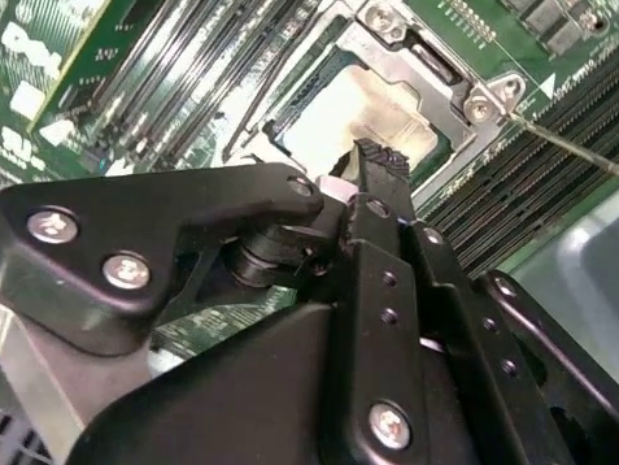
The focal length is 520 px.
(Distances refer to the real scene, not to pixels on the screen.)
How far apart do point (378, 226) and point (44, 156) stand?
14.3cm

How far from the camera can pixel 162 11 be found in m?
0.160

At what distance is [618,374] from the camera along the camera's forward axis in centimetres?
15.5

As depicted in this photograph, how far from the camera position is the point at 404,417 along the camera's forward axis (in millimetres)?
66

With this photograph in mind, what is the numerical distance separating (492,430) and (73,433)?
55mm

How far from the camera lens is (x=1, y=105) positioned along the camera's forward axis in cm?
18.6

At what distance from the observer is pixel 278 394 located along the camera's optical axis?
69 millimetres

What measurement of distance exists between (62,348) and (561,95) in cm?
16.9

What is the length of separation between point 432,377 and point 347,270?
23 mm

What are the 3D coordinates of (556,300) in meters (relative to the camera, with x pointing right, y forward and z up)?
(0.092, 0.189, -0.026)

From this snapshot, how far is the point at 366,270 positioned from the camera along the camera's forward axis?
91 millimetres

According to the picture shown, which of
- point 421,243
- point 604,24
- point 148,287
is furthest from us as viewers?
point 604,24

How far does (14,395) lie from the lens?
0.077 metres

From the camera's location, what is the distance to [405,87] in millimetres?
167

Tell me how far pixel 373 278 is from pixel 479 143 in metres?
0.111

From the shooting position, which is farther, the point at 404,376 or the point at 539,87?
the point at 539,87

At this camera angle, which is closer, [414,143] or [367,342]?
[367,342]

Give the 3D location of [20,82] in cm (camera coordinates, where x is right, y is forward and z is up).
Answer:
(-10.0, 18.0, 5.2)

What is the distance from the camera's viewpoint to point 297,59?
168 millimetres

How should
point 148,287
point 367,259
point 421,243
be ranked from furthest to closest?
point 421,243 → point 367,259 → point 148,287

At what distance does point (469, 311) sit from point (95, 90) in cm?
13.7

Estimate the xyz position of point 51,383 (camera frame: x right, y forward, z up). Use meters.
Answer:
(-0.031, 0.065, -0.018)

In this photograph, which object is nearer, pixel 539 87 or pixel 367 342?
pixel 367 342
